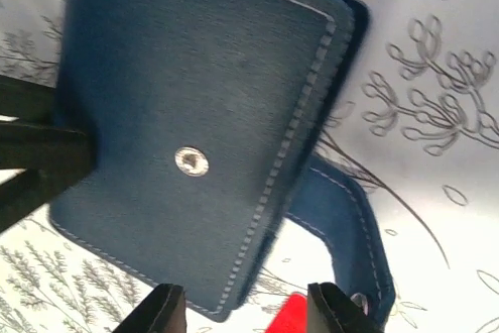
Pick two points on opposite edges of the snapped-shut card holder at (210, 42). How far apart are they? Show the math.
Physical size ≈ 7.6 cm
Opposite edges: (60, 72), (308, 169)
Size in pixels = sqrt((308 - 60)^2 + (169 - 72)^2) = 266 px
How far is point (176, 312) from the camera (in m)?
0.088
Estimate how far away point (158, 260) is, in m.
0.137
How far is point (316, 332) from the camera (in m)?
0.086
